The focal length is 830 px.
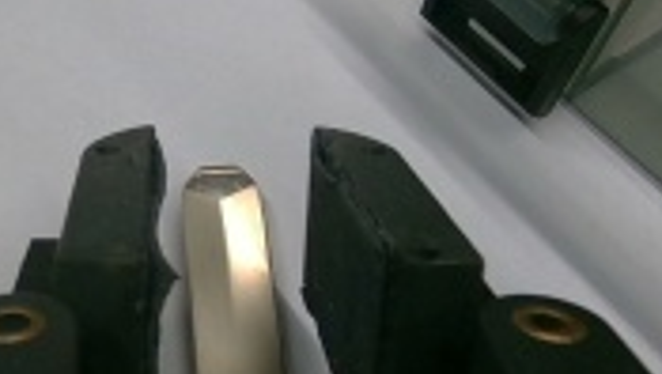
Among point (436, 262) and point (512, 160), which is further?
point (512, 160)

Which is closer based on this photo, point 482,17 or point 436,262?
point 436,262

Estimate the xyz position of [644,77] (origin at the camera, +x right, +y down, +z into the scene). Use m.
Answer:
(0.043, -0.016, 0.126)

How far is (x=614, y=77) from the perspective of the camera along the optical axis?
130mm

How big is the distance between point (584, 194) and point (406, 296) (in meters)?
0.073

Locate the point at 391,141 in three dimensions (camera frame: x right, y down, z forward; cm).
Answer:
(0.9, -0.7, 13.5)

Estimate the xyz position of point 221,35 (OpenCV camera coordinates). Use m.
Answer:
(-0.019, -0.027, 0.143)

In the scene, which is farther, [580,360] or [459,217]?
[459,217]

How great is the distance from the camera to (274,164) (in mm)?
130

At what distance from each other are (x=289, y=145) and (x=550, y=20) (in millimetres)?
42

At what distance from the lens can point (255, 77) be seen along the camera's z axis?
13.9 centimetres

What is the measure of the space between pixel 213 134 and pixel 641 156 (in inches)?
2.56

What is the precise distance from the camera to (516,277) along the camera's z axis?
4.95 inches

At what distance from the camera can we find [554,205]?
13.3 cm

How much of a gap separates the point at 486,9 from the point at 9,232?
0.080 m

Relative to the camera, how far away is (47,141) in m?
0.127

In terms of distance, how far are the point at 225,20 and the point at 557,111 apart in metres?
0.057

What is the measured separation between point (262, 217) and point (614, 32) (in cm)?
5.5

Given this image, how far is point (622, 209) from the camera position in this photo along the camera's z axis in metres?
0.134

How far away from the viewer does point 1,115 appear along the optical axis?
128 mm

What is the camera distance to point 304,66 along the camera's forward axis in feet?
0.463
